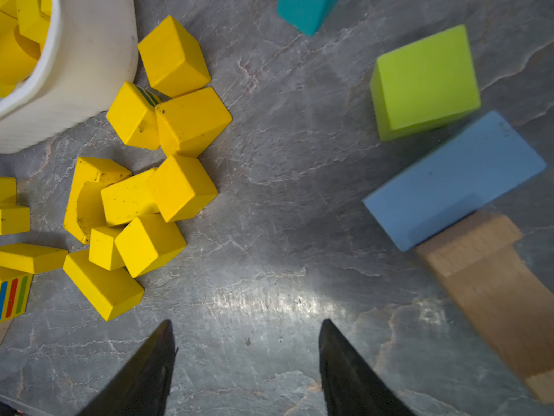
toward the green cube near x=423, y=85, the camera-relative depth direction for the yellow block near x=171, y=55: closer
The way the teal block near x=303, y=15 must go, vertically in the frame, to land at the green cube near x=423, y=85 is down.
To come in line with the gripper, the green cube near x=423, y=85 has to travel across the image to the left.
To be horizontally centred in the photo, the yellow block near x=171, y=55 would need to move right.
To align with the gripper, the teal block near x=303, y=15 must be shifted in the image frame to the left.
